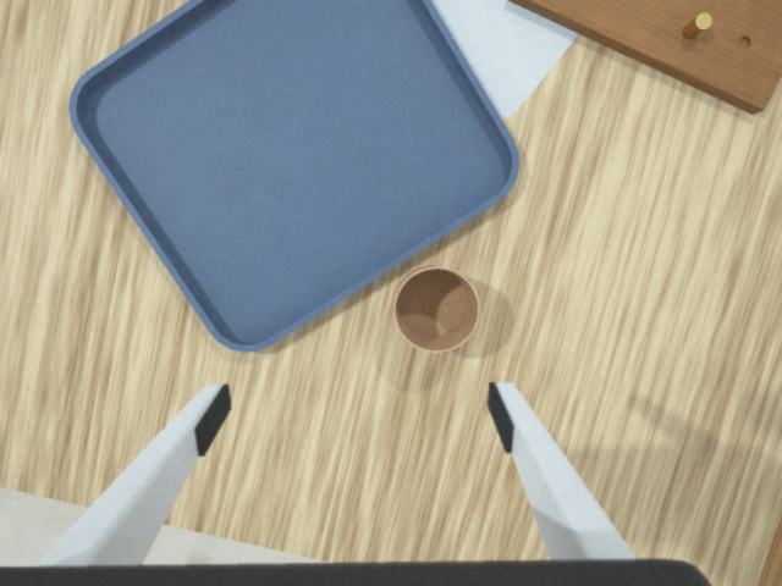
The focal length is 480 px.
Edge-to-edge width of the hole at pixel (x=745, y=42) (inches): 0.3 inches
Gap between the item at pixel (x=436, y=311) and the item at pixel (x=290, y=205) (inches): 0.4 inches
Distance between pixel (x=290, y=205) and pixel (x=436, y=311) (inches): 5.5 inches
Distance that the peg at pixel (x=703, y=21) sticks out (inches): 0.6 inches
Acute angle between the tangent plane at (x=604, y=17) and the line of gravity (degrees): 90°
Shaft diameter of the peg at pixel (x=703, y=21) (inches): 0.4 inches
